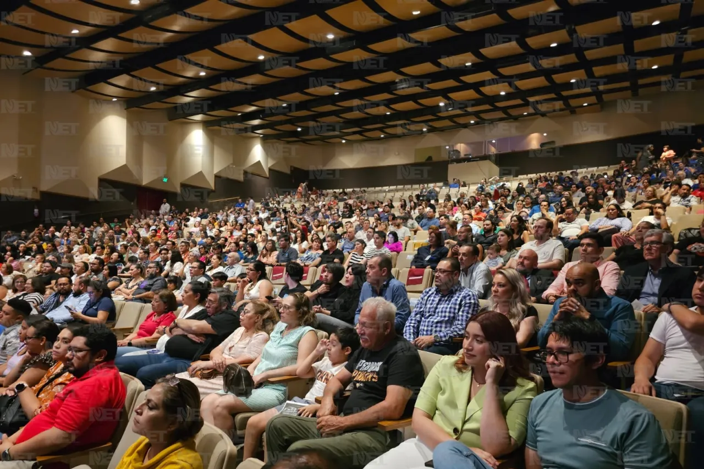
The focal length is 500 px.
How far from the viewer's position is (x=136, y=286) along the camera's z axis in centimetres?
686

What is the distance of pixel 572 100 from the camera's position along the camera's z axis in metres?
16.0

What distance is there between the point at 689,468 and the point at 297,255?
5777mm

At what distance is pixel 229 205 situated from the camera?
19844 mm

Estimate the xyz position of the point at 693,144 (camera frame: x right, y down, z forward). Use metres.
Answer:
(10.63, -2.81, 15.46)

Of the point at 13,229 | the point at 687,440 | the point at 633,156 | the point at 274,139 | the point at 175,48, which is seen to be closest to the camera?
the point at 687,440

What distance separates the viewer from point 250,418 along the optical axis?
96.7 inches

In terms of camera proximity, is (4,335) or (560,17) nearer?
(4,335)

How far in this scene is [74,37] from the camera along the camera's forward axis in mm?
10500

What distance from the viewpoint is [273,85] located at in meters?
14.0

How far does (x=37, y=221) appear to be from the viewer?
14.0m

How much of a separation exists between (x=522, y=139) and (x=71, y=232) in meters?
15.6

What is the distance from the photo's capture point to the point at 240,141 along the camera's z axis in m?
20.8

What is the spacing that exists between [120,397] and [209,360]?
121cm

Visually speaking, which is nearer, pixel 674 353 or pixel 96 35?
pixel 674 353

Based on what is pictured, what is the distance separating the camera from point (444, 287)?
119 inches

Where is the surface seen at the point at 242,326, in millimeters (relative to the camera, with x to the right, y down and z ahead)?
(-745, 627, 3385)

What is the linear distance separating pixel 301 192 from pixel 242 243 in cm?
1015

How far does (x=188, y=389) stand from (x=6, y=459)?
90 centimetres

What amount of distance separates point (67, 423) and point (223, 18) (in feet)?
30.9

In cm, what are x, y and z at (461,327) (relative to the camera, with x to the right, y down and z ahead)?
(63, 54, 288)

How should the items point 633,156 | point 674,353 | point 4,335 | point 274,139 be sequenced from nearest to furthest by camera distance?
point 674,353 → point 4,335 → point 633,156 → point 274,139

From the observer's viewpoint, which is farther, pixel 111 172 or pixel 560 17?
pixel 111 172
